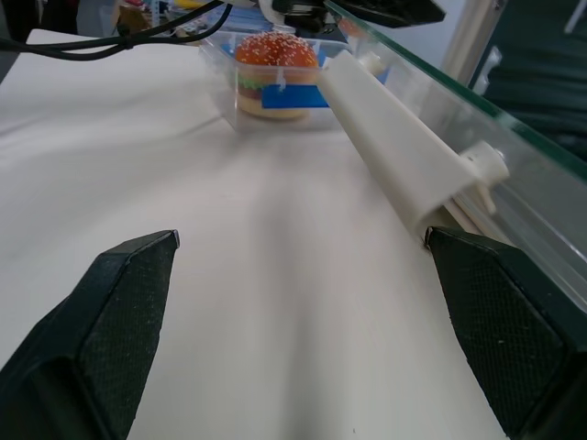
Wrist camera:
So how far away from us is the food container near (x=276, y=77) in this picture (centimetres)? 32 cm from the camera.
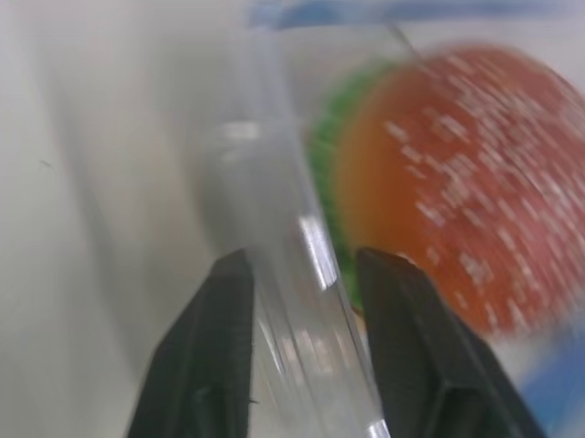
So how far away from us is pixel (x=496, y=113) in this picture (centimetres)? 10 cm from the camera.
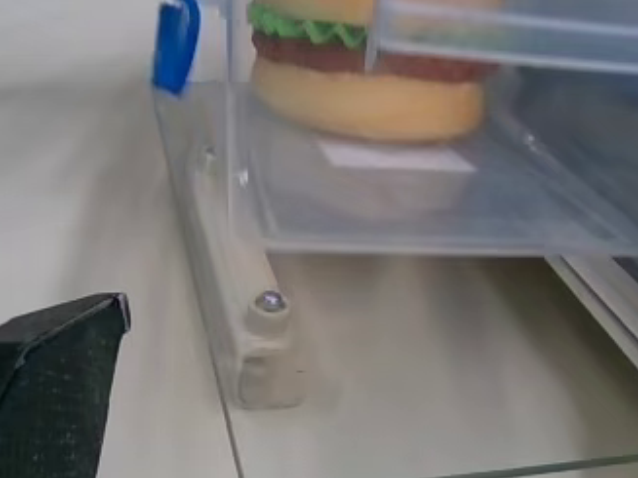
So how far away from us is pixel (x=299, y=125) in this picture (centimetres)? 26 cm from the camera.
